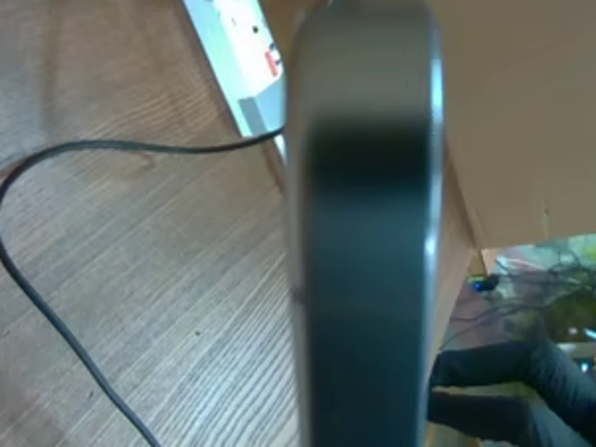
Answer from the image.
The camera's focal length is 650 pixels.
**Question:** how far the surface at (507, 268) from the surface at (517, 386)
**Answer:** 823 mm.

**Question:** how far the surface at (121, 2) from the surface at (220, 242)
**Answer:** 163 mm.

**Question:** how far the surface at (325, 252) from the surface at (177, 72)
**Answer:** 415 mm.

**Question:** Work out how far the surface at (48, 40) is from the camera's viewpoint.
**Answer:** 362 mm.

**Question:** Is the surface at (177, 72) nearer than 1000 mm to the camera or not? True or false?
**Answer:** True.

